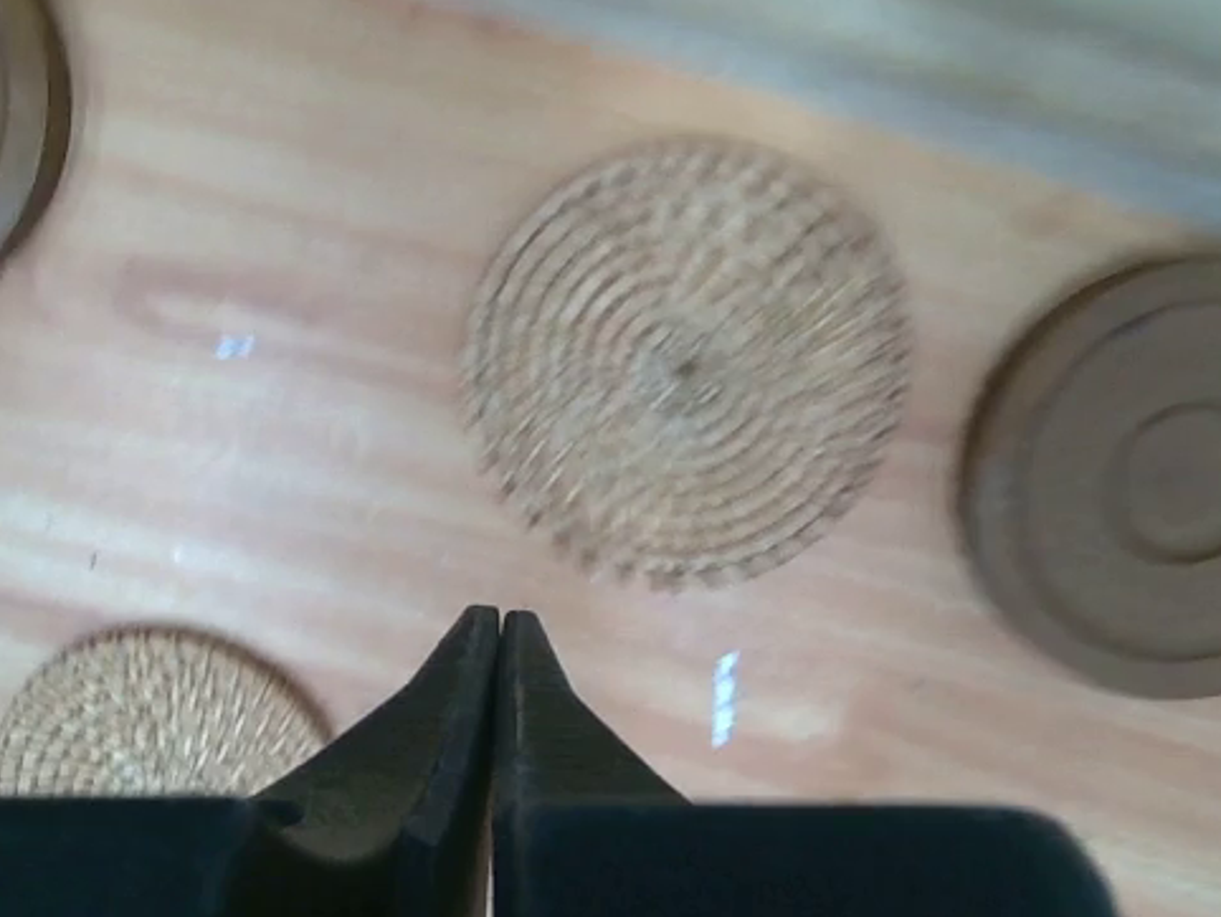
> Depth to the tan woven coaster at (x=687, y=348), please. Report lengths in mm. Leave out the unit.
238
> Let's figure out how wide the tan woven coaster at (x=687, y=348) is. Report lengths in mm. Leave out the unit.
106
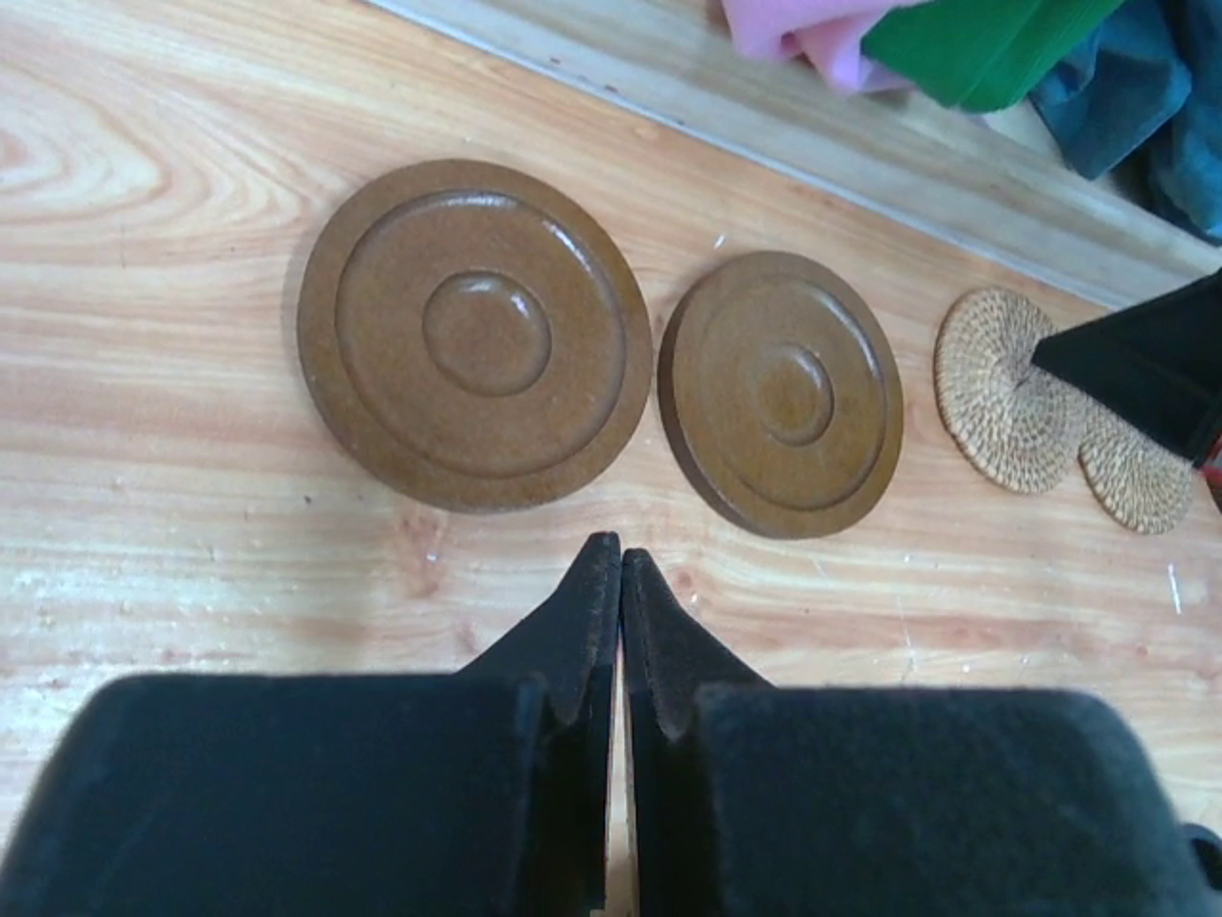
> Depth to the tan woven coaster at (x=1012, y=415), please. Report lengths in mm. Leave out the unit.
343
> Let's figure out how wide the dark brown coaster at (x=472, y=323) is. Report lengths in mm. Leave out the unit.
108
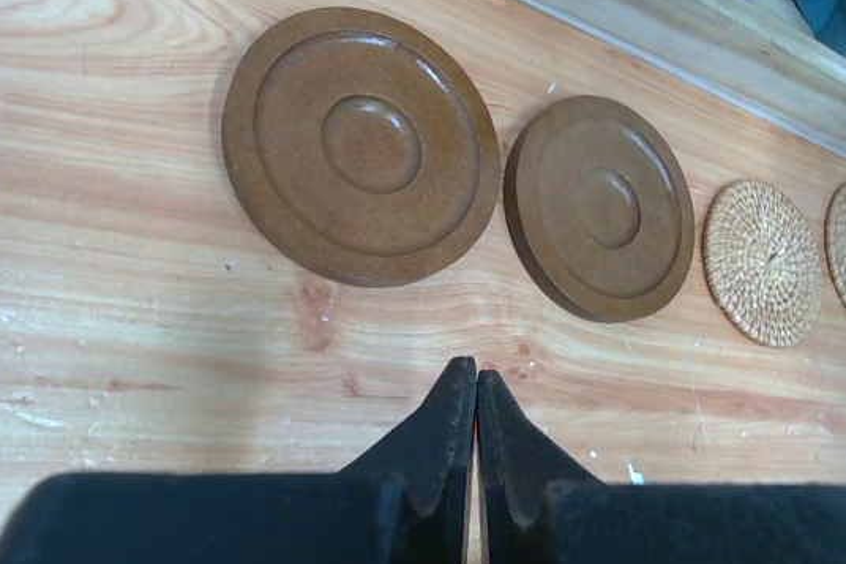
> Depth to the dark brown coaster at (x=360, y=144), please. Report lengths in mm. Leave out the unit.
237
